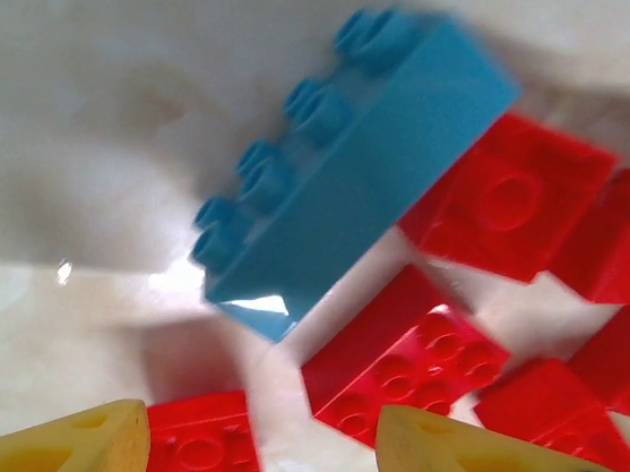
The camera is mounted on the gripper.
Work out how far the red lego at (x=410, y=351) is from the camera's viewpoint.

11.3 centimeters.

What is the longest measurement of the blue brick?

6.1 centimeters.

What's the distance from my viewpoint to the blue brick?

7.0 centimeters.

